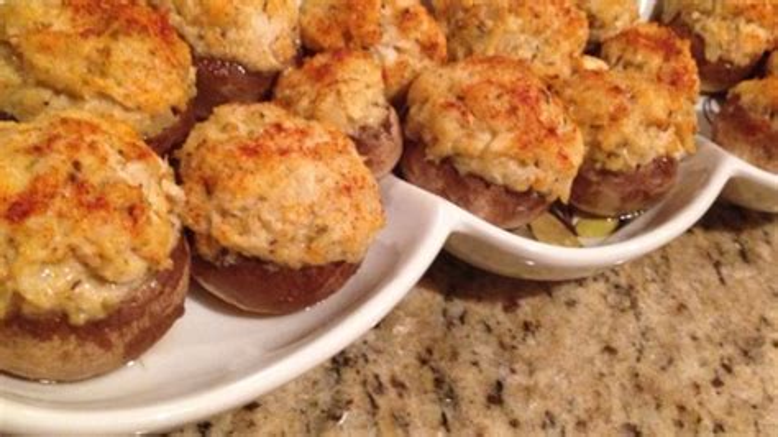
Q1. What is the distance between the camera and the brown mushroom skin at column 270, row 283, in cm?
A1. 34.8

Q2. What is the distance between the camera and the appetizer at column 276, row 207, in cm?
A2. 34.3

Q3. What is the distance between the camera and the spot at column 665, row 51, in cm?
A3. 44.3

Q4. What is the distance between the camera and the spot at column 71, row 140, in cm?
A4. 32.8

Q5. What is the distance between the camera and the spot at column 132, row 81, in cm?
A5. 35.0

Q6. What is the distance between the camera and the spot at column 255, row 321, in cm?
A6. 36.2

